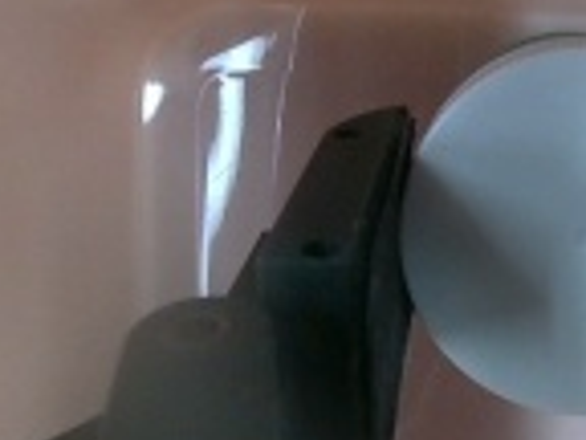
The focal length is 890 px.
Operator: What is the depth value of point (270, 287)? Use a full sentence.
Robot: Point (270, 287) sits 7.8 cm from the camera.
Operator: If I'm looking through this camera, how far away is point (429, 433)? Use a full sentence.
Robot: From where the picture was taken, point (429, 433) is about 16.9 cm away.
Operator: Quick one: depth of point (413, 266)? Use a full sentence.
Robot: The camera sees point (413, 266) at a depth of 9.1 cm.
